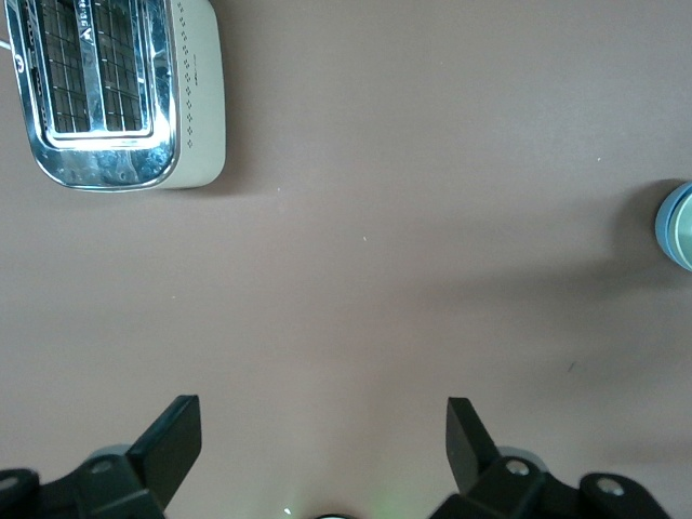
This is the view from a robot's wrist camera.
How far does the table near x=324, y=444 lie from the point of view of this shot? 66.7 cm.
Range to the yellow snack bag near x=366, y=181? I can't tell, because I don't see any yellow snack bag.
